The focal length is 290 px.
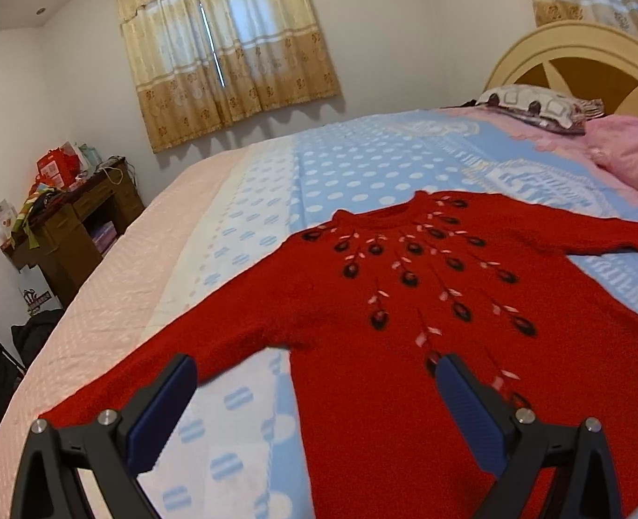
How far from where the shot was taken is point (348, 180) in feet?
2.000

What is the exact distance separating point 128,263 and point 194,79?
178.8 cm

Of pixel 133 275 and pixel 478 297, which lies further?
pixel 133 275

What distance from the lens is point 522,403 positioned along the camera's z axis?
0.155 metres

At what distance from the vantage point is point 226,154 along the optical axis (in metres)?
1.225

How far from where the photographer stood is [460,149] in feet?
2.116

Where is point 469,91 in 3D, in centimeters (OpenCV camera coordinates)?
(109.6, -123.8, 160.6)

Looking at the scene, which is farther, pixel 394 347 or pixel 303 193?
pixel 303 193

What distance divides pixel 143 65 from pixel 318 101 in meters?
1.411

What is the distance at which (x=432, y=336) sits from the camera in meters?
0.240

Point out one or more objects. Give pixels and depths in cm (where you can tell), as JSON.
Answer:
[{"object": "cream headboard", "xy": [593, 63]}, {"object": "patterned pillow", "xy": [537, 105]}, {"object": "bed sheet", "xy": [239, 245], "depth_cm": 48.5}, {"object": "small red knitted sweater", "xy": [393, 329], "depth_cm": 25.9}, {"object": "cluttered wooden desk", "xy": [71, 226], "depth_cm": 121.3}]

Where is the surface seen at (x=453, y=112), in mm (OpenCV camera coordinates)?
(630, -700, 1107)

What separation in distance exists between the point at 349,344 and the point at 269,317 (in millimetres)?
97

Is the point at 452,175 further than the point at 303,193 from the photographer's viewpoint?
No

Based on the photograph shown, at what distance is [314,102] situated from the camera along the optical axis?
6.219 feet

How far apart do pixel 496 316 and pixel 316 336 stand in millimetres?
180

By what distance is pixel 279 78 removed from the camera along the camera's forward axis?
172.8 cm

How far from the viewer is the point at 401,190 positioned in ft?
1.682
